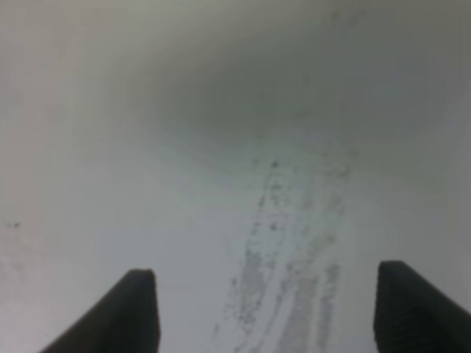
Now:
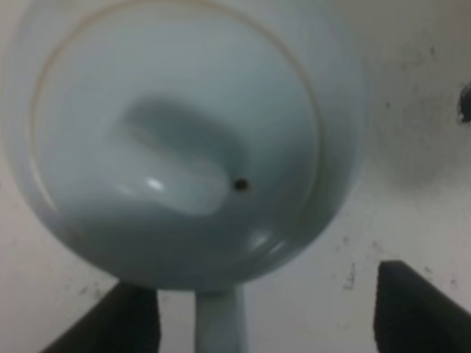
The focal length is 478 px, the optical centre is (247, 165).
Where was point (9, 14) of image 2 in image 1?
out of view
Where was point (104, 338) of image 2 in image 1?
on the gripper
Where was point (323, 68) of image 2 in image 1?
out of view
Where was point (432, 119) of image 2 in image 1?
out of view
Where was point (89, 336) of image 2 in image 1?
on the gripper
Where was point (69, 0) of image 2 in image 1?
out of view
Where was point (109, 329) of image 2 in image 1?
on the gripper
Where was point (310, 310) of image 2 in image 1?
out of view
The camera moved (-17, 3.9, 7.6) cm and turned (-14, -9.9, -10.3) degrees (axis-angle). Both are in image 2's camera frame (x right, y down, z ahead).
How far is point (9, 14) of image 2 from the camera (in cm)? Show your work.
Same point in image 1: out of view, so can't triangulate
Depth ~ 14.2 cm
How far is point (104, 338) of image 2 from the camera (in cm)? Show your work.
Same point in image 1: it moves with the camera, so can't triangulate
Depth ~ 10.7 cm
